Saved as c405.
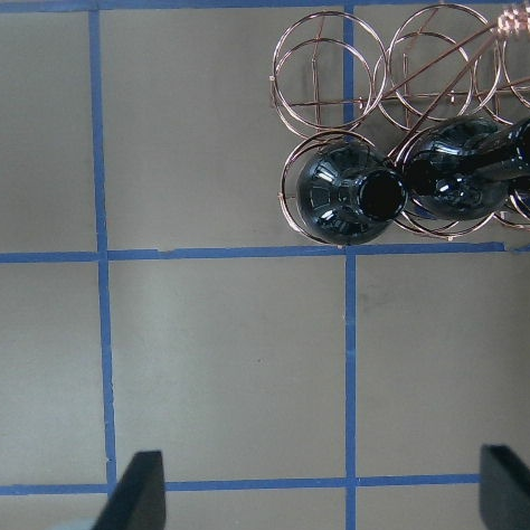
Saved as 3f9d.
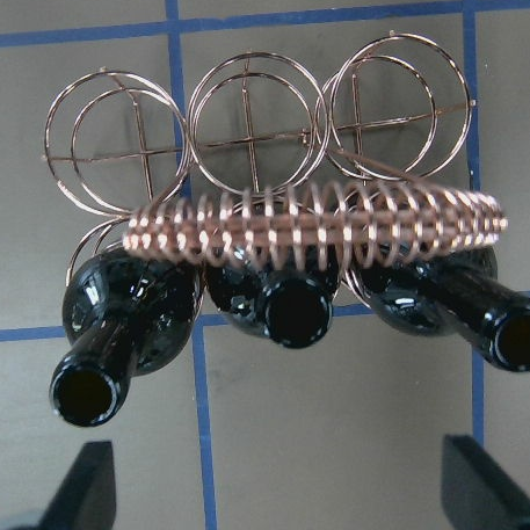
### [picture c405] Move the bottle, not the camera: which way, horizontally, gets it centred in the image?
left

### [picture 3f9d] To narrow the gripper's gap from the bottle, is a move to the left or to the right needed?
left

